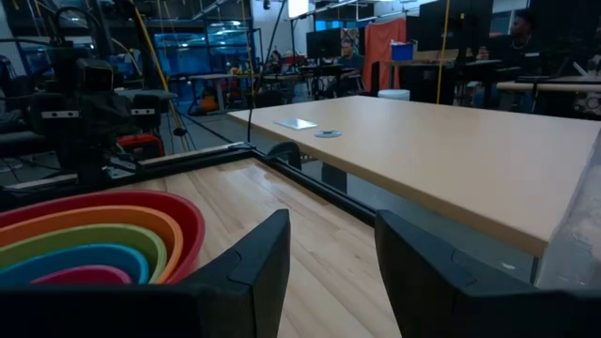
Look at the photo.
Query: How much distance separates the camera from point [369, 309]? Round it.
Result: about 31 cm
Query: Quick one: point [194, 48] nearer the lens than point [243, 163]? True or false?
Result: false
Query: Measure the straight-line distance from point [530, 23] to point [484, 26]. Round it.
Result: about 47 cm
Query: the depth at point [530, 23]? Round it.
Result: about 228 cm
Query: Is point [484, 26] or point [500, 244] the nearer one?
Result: point [500, 244]
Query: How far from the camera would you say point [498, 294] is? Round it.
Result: about 5 cm
